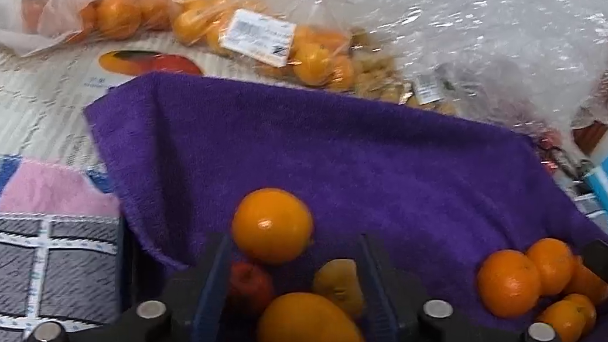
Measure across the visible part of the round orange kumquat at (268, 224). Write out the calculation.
Actual size ≈ 3.4 cm
Edge pixels: (237, 209), (308, 244)
Apparent size = √((308 - 237)² + (244 - 209)²) = 79 px
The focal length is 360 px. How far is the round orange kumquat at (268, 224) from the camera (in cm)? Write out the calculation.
Distance from the camera = focal length · actual size / apparent size = 360 · 3.4 / 79 = 15.5 cm
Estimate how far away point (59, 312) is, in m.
0.107
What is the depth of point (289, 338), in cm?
11.1
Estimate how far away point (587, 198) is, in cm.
31.7
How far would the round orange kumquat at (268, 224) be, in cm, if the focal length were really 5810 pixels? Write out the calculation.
Distance from the camera = focal length · actual size / apparent size = 5810 · 3.4 / 79 = 250.1 cm
